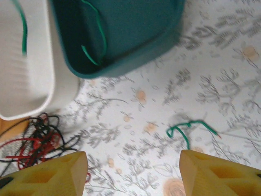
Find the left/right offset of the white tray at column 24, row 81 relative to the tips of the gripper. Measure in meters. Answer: Left: 0.230m.
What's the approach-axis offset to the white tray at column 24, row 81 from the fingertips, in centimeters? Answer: Approx. 25.5cm.
